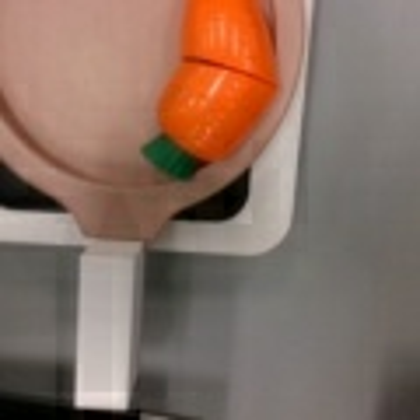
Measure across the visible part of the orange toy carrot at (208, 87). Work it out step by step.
Real size ≈ 3.4 cm
Edge pixels: (174, 77), (268, 106)
Apparent size = √((268 − 174)² + (106 − 77)²) = 98 px
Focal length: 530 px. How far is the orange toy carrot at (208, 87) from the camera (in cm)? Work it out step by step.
Depth = focal length × real size ÷ apparent size = 530 × 3.4 ÷ 98 = 18.4 cm
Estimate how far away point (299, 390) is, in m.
0.28
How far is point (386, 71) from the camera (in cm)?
25.4
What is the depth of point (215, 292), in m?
0.27
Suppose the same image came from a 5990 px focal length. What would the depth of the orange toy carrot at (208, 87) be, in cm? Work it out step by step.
Depth = focal length × real size ÷ apparent size = 5990 × 3.4 ÷ 98 = 207.8 cm
